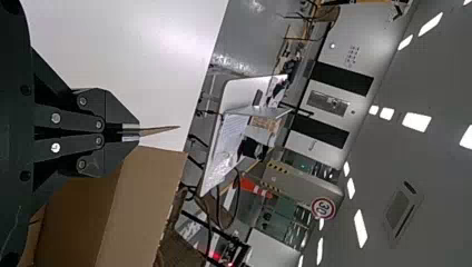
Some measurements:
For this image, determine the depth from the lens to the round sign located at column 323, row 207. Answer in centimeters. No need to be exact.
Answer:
463cm
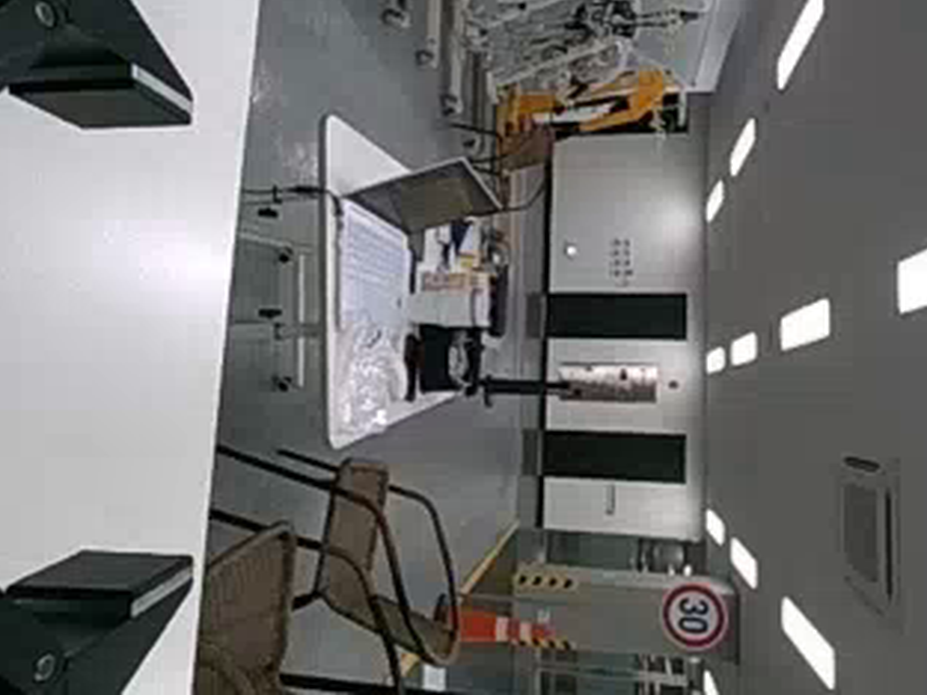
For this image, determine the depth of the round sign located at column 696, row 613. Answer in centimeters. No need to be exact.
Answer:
442cm
